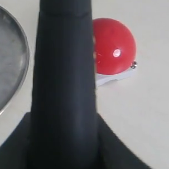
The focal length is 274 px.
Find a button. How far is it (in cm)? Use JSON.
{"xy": [113, 46], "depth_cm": 36.7}
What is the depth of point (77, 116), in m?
0.08
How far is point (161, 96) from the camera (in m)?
0.41
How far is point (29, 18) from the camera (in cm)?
47.5
